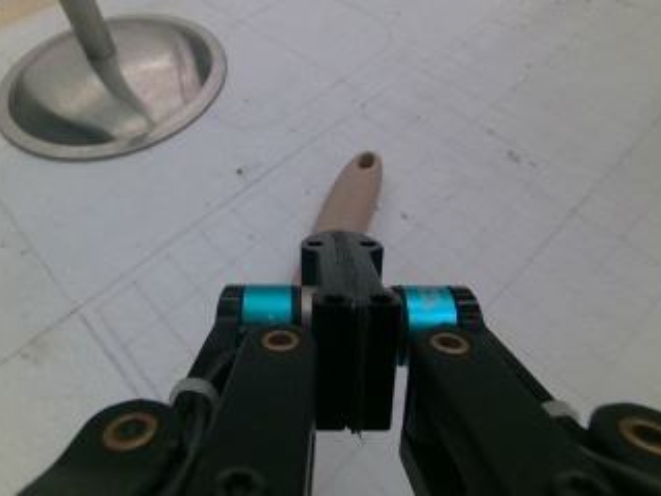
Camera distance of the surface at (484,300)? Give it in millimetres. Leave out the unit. 197
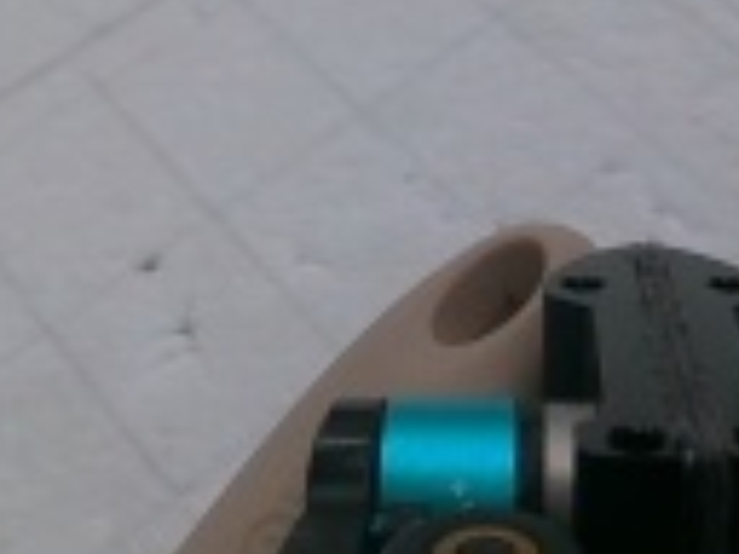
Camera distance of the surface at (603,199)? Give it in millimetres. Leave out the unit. 124
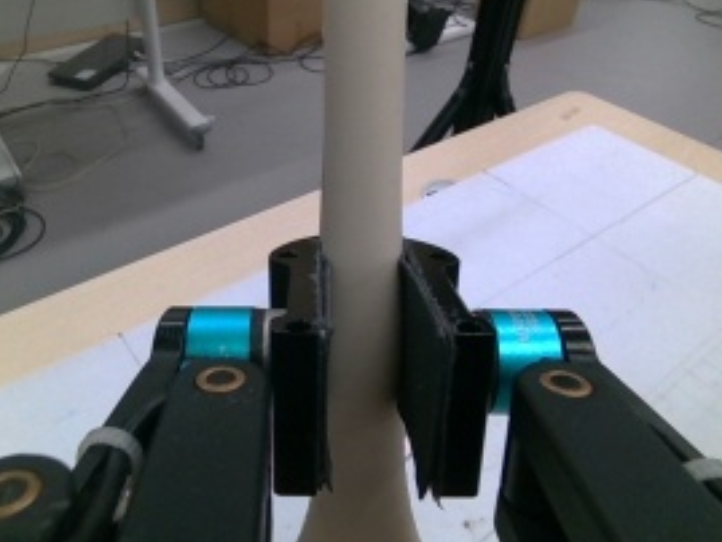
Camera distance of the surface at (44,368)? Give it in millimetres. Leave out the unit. 382
